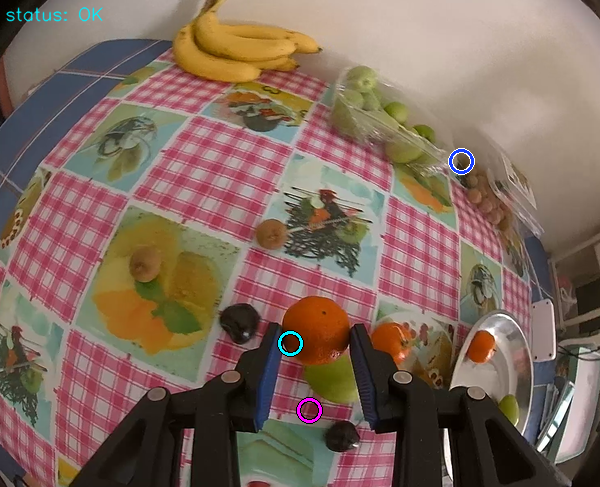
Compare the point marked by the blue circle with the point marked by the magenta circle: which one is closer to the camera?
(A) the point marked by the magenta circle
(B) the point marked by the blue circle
(A) the point marked by the magenta circle
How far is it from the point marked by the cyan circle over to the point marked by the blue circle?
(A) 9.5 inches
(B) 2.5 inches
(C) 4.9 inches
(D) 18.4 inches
(D) 18.4 inches
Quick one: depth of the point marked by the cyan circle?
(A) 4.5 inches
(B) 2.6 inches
(A) 4.5 inches
